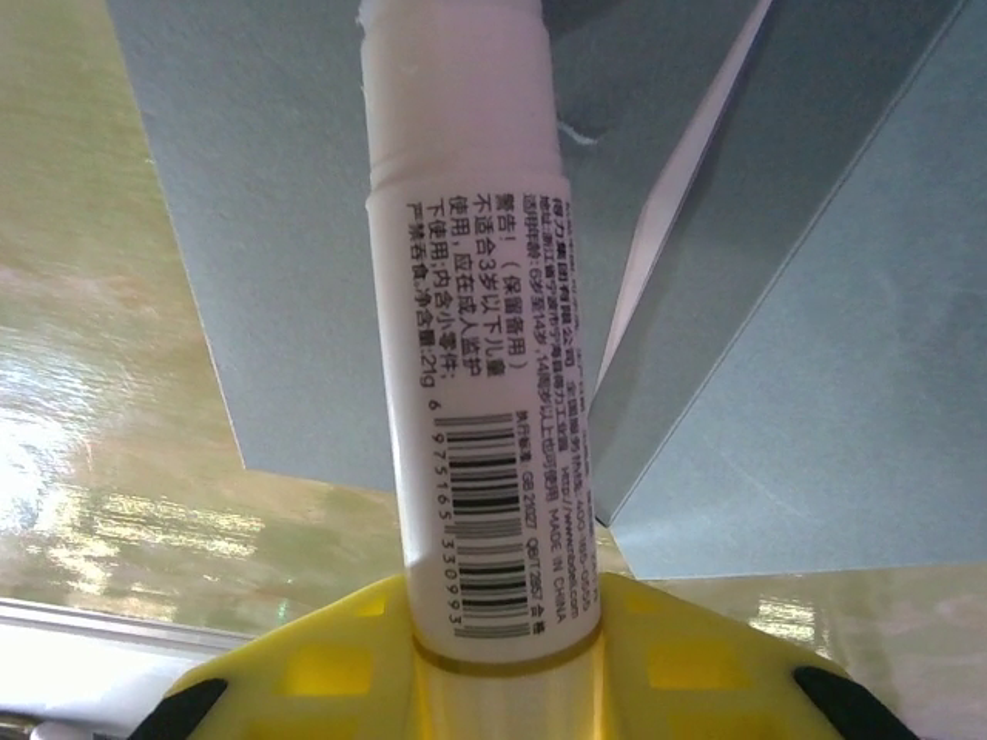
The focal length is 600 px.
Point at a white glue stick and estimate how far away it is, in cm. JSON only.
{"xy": [471, 219], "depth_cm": 6.7}
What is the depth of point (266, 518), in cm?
20.7
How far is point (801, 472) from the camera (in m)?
0.154
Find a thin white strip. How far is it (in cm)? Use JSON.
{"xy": [666, 199], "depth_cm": 9.7}
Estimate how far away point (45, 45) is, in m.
0.088
